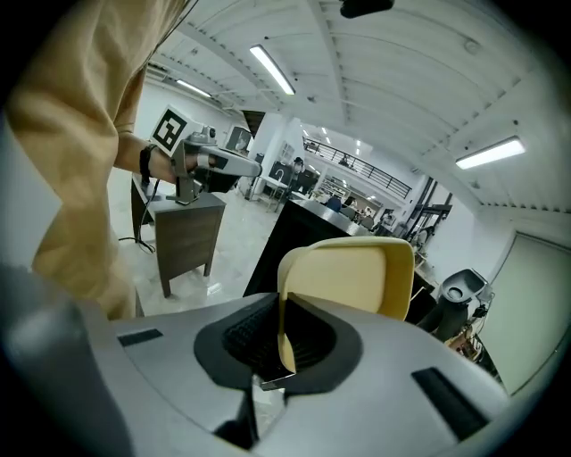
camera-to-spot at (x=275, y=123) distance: 3.75 m.
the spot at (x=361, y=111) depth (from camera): 2.04 m.
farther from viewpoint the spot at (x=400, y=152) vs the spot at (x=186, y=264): The spot at (x=400, y=152).
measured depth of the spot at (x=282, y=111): 3.22 m.
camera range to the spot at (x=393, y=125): 1.86 m.
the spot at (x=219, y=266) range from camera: 1.39 m.
